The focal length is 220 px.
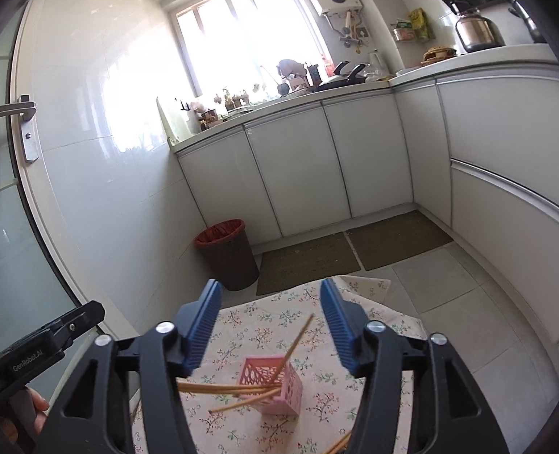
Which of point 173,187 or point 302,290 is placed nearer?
point 302,290

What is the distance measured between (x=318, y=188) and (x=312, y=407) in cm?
101.1

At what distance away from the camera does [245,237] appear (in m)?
1.074

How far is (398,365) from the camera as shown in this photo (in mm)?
56

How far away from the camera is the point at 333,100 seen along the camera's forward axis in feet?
3.105

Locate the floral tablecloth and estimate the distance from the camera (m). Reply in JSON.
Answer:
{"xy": [254, 315], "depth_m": 0.515}

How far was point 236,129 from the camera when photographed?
1.024 m

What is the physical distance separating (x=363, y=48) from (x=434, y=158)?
1100 mm

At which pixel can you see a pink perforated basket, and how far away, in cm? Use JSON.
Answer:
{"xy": [286, 399], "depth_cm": 24.3}

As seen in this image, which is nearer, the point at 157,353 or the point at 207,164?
the point at 157,353

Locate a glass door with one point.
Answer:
(22, 134)

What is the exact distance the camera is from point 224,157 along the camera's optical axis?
108.5cm

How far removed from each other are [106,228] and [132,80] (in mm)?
762

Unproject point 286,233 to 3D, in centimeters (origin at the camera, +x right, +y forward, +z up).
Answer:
(4.2, 126.9, -3.9)

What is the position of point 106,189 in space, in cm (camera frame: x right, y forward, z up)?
(-57.6, 57.2, 12.8)

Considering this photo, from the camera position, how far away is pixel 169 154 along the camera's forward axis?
1.026m

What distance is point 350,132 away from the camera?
101.0 cm

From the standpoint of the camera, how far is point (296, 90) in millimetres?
1327

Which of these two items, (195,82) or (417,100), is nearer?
(417,100)

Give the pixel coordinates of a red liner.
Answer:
(220, 233)

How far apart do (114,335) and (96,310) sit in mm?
380
